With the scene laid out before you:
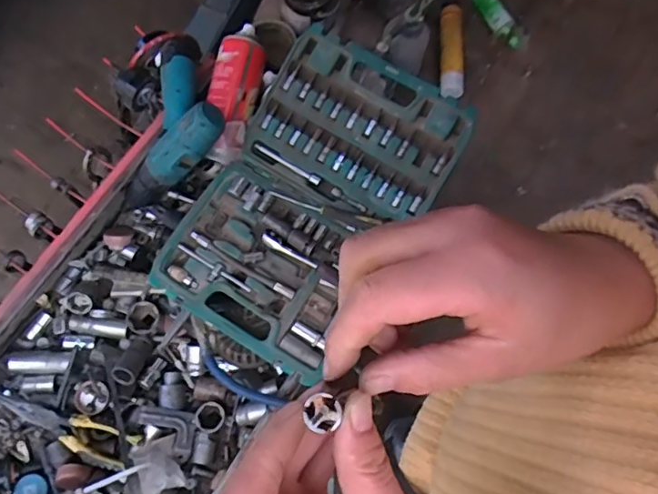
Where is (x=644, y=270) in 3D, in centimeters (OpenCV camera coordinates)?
(13.5, 1.0, 24.4)

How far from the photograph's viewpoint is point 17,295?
68.2cm

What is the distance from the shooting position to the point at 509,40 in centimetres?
159.1

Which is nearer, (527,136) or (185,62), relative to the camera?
(185,62)

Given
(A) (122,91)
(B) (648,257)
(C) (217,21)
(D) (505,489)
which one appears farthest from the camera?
(C) (217,21)

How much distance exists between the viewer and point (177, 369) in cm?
71.4

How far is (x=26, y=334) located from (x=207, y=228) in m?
0.264

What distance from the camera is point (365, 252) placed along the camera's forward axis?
22.3cm

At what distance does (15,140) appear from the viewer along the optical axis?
59.05 inches

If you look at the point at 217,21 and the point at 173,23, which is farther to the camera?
the point at 173,23

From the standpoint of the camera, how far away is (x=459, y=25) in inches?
59.70

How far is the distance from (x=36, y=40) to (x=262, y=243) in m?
1.235

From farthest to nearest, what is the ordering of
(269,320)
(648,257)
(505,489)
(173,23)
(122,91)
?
1. (173,23)
2. (122,91)
3. (269,320)
4. (505,489)
5. (648,257)

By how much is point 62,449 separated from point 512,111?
1.278 meters

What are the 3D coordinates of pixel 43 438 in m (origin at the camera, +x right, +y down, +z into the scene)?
(-0.355, 0.238, 0.686)

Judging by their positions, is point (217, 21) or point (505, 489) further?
point (217, 21)

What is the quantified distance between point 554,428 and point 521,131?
130.8 centimetres

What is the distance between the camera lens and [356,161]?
70.2 cm

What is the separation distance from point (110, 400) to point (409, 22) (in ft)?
3.466

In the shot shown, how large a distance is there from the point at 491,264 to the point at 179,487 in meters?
0.570

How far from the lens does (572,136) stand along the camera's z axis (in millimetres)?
1478

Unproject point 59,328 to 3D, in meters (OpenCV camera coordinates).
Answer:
(-0.344, 0.105, 0.707)

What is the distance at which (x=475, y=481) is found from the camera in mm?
324
